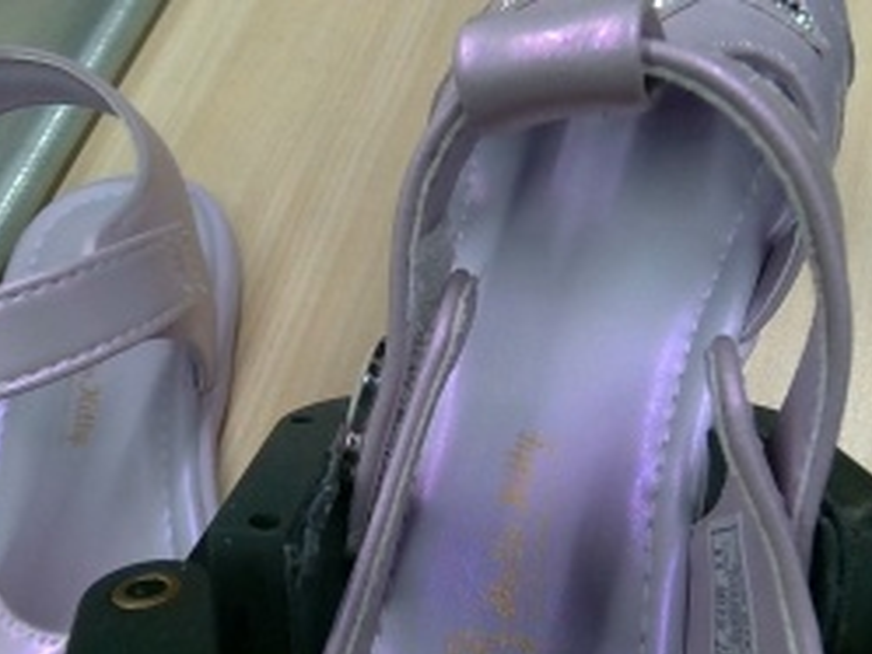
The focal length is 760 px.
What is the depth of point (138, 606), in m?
0.07
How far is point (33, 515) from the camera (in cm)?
14.9
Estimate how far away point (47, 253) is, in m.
0.17
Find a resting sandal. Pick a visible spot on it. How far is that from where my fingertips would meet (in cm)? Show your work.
Where the fingertips would meet: pixel (537, 470), depth ≈ 11.4 cm
Resting sandal: pixel (618, 201), depth ≈ 9.6 cm
Ahead = object depth − fingertip depth = 9.6 − 11.4 = -1.8 cm
Right of the fingertips ≈ 0.9 cm
Down from the fingertips ≈ -3.5 cm
Straight-line distance = √(ahead² + right² + down²) = √((-1.8)² + 0.9² + (-3.5)²) = 4.0 cm
